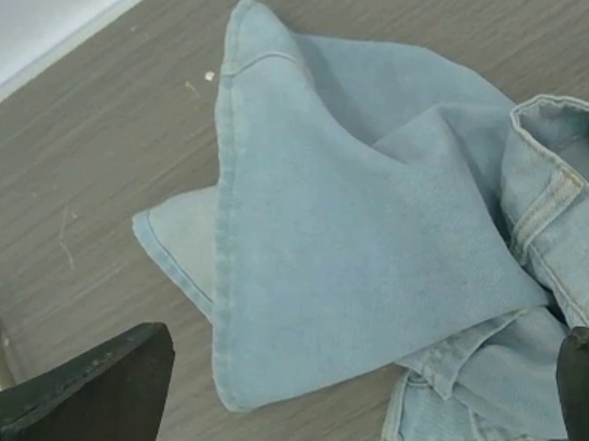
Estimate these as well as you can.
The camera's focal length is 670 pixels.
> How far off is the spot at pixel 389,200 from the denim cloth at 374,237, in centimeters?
3
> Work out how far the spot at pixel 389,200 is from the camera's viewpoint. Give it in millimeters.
331
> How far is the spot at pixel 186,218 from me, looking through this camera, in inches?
18
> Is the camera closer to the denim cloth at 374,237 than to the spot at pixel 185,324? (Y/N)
Y
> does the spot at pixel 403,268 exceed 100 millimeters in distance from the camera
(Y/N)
Y
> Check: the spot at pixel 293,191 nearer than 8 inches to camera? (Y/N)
N
